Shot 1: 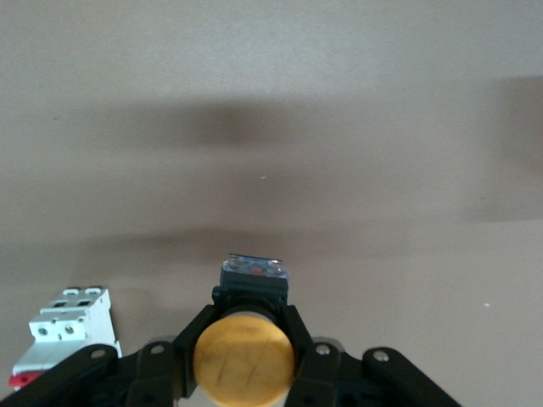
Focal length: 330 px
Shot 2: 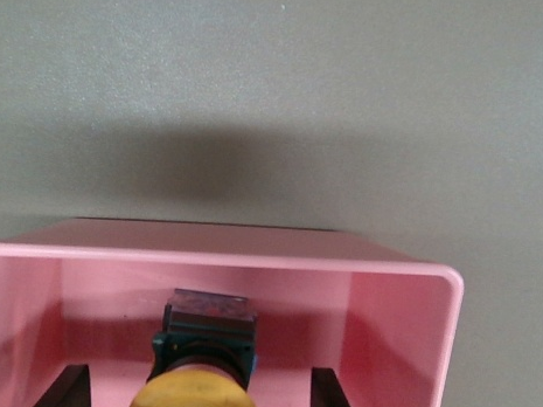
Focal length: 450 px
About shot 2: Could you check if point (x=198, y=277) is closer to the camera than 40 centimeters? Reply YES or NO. YES
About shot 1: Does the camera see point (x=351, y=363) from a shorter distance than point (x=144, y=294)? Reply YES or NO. YES
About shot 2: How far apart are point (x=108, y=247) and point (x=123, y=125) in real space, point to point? 7.2 centimeters
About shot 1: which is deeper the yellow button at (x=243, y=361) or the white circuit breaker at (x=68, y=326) The white circuit breaker
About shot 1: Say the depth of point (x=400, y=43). 21.9 centimeters
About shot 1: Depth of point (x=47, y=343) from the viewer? 21.9 centimeters
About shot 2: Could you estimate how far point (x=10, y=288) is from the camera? 13.5 centimeters
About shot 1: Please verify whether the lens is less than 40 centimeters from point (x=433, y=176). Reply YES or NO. YES
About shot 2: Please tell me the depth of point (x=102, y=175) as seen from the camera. 18.0 centimeters
